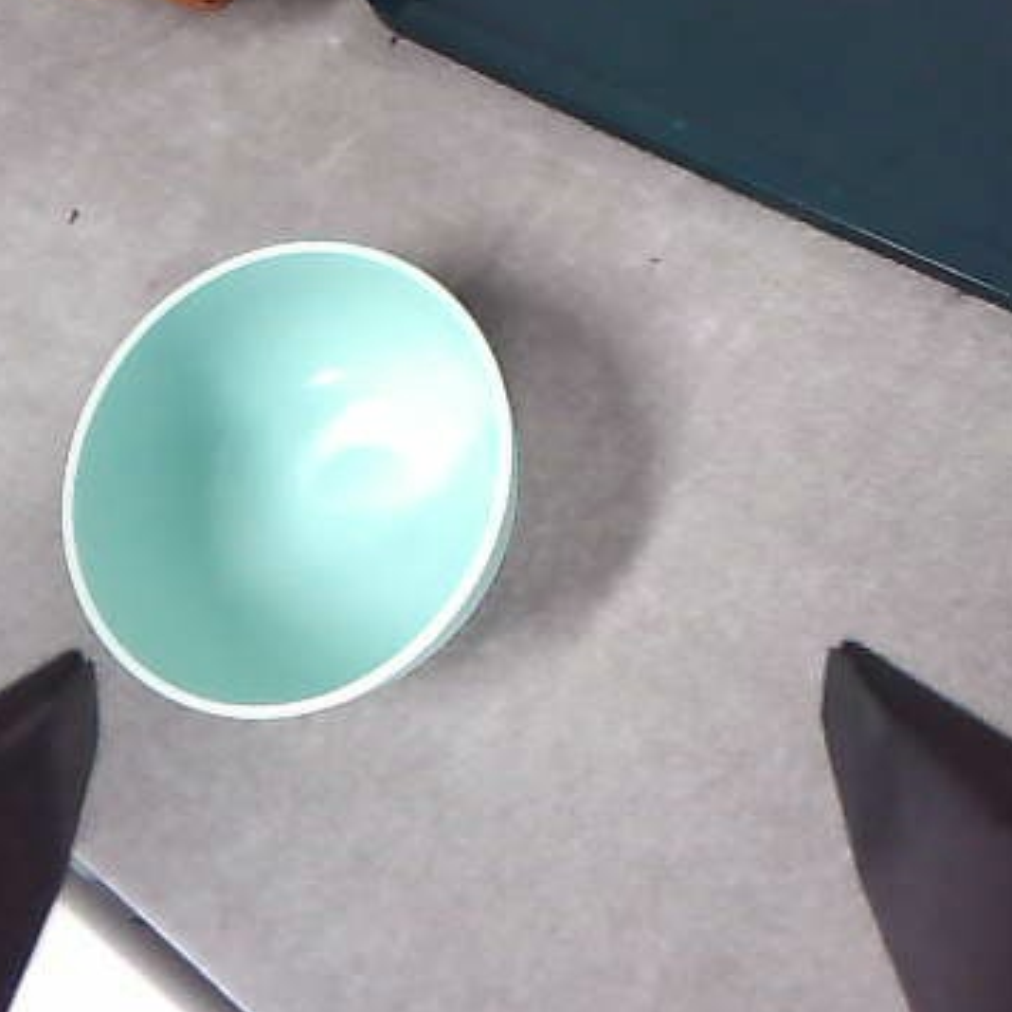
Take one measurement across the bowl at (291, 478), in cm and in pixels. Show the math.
Physical size ≈ 11.8 cm
Opposite edges: (288, 245), (288, 717)
Size in pixels = 717 - 245 = 472 px
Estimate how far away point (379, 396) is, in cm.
36.2
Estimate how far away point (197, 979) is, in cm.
33.8
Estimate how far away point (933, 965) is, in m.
0.100
